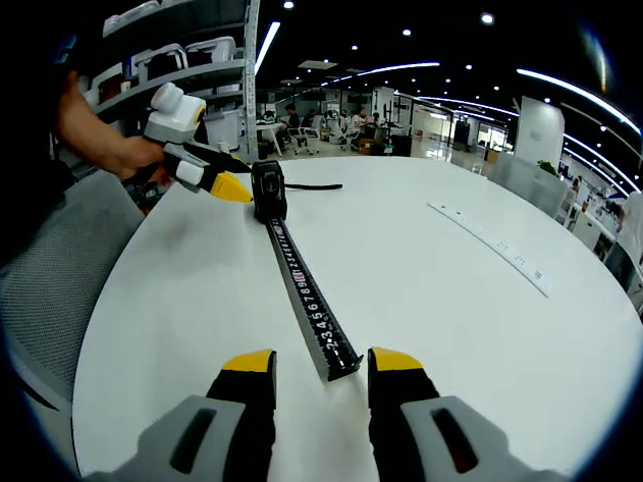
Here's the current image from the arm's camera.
Question: Pixel (159, 287) — depth (m)? Answer in JSON.
Answer: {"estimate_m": 0.197}

Question: Distance of pixel (220, 259) relative to pixel (386, 251) (m)? Answer in JSON.
Answer: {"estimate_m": 0.207}

Question: How far away does pixel (448, 329) sit from the point where this was shot (m)? Answer in JSON.
Answer: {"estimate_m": 0.161}

Question: What's the camera's distance to pixel (460, 116) (m)? Answer in JSON.
Answer: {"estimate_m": 4.567}

Question: How far apart, point to point, are pixel (417, 260) and pixel (334, 86) (m)? Answer in JSON.
Answer: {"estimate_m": 6.730}

Question: Could you work out the distance between pixel (460, 116) and pixel (448, 329) (m)? Answer in JSON.
Answer: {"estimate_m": 6.986}

